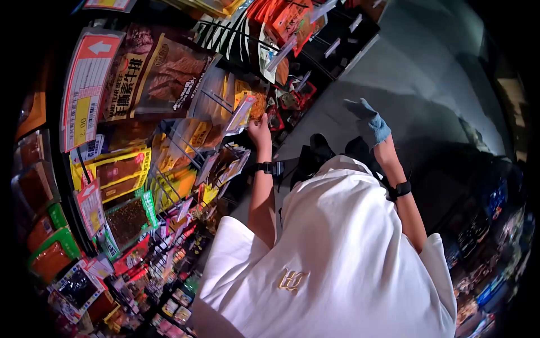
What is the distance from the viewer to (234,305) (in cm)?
18.1

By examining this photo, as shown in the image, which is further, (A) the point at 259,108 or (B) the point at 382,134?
(A) the point at 259,108

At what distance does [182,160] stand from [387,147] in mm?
711

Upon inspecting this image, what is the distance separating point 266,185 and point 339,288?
13.88 inches

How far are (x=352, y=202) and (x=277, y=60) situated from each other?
322mm

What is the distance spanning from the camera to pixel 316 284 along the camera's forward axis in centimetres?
18.2

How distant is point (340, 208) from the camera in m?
0.28

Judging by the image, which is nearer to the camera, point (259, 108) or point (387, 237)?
point (387, 237)

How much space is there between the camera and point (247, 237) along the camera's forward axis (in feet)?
1.08

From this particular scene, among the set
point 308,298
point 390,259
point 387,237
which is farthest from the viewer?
point 387,237

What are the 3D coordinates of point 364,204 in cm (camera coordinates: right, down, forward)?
(16.0, 4.2, 28.2)

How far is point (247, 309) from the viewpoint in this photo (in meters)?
0.18

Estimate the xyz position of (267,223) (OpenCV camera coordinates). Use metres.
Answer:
(-0.021, 0.111, 0.444)

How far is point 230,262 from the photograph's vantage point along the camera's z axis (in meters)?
0.26

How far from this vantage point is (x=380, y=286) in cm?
16.0

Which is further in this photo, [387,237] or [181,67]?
[387,237]

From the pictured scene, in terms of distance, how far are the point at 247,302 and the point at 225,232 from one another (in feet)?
0.47

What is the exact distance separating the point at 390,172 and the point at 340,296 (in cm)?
30.6

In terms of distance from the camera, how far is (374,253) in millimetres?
211

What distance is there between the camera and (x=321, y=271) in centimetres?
19.6

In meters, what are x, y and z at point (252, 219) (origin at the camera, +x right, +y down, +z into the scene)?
(-0.060, 0.099, 0.443)

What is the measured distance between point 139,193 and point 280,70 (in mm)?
668

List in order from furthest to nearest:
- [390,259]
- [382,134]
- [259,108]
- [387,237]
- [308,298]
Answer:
[259,108] → [382,134] → [387,237] → [390,259] → [308,298]
